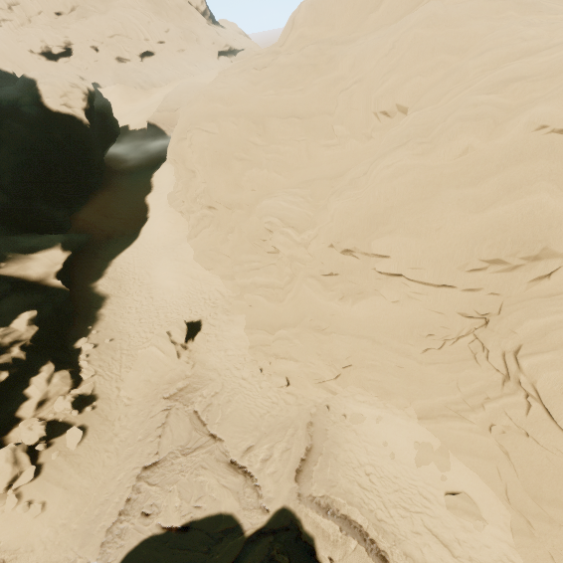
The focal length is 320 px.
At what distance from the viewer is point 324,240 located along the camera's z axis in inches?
577

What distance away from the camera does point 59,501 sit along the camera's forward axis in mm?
13208

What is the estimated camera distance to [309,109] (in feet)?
58.7

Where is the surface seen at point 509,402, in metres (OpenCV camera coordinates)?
(6.94, 3.66, 9.99)

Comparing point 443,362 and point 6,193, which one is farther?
point 6,193

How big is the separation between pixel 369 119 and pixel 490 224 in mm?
9245

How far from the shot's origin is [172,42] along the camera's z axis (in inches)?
2330

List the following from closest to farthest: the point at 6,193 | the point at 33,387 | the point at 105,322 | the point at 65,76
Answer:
1. the point at 33,387
2. the point at 105,322
3. the point at 6,193
4. the point at 65,76

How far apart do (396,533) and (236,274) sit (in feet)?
47.6

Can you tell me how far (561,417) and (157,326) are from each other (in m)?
19.8

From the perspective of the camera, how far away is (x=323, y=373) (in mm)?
15191

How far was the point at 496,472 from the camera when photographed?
10834 millimetres

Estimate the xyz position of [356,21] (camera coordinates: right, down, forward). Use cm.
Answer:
(435, -1513, 1805)

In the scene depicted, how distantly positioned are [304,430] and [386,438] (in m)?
3.41

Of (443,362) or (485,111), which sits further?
(443,362)

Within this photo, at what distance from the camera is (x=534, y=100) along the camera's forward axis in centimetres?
941

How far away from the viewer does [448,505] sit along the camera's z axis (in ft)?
37.9

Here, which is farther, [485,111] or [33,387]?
[33,387]

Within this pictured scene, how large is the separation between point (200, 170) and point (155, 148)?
28.1 m

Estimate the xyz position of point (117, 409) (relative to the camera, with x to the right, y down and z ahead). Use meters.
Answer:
(-8.45, 6.56, 16.47)

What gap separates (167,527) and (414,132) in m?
17.6

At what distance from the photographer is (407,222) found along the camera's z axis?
11285 millimetres

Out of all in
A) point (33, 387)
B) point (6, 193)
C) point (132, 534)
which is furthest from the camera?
point (6, 193)
